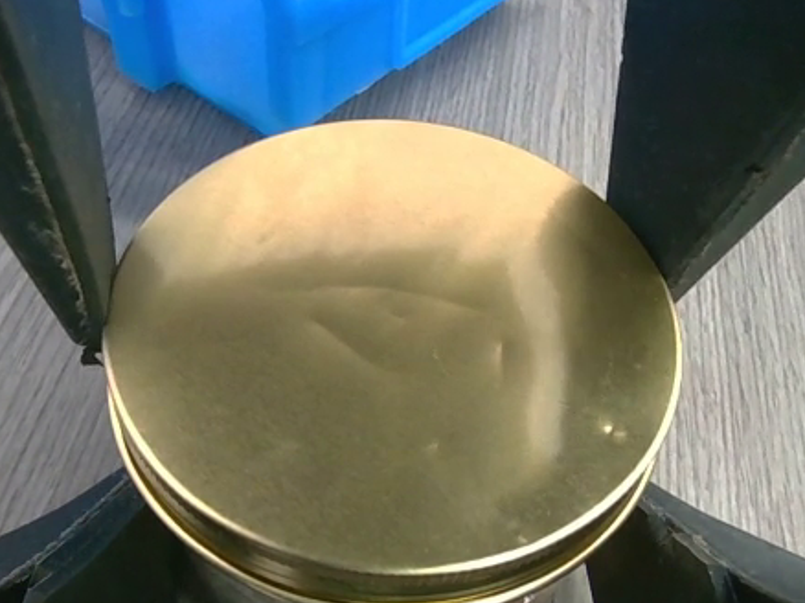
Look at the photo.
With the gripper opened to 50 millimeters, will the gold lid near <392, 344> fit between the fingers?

Nope.

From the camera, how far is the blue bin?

Approx. 162 millimeters.

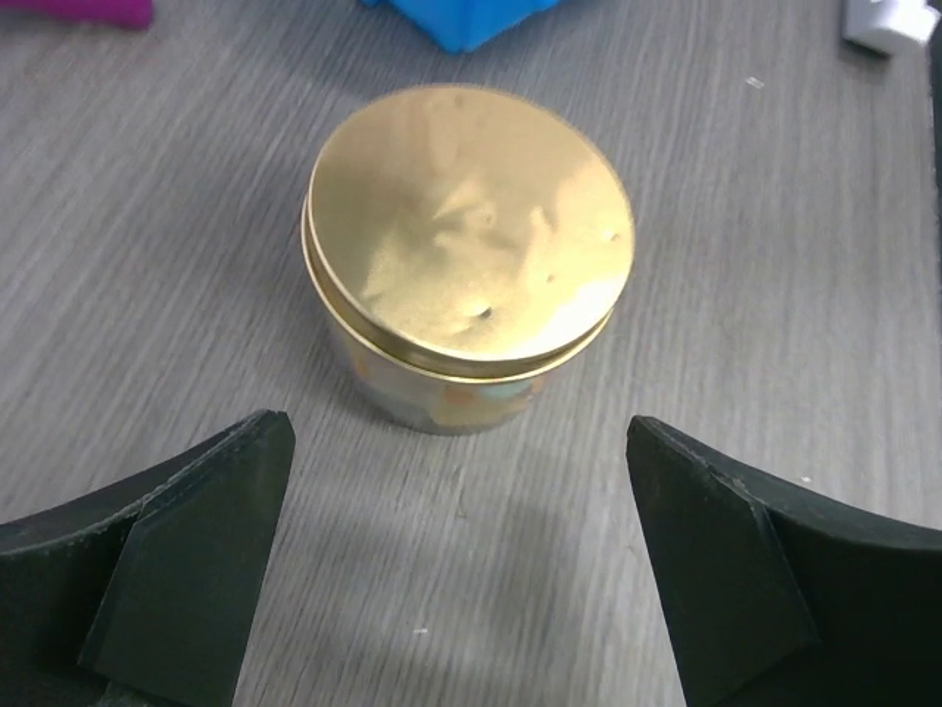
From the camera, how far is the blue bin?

Approx. 219 millimeters.

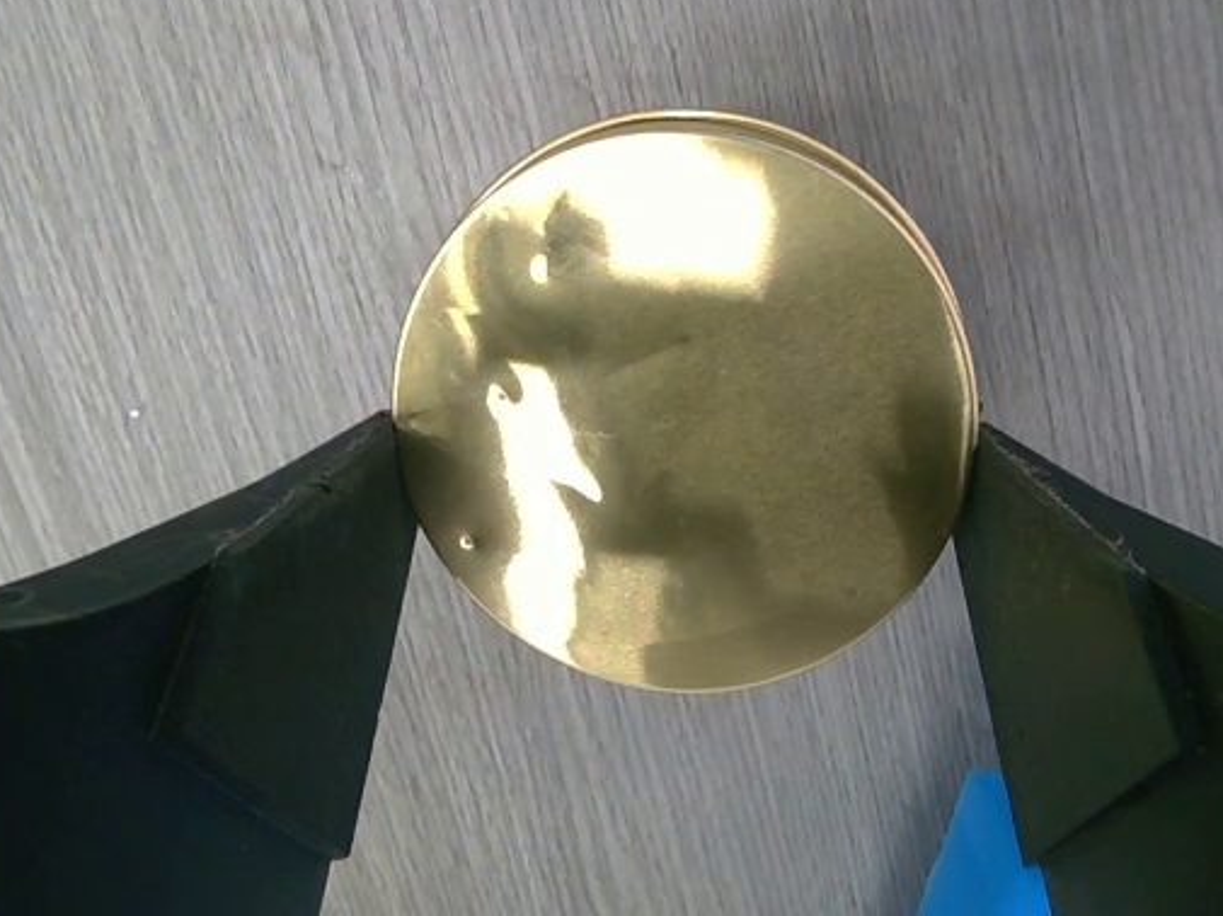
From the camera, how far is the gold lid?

Approx. 128 millimeters.

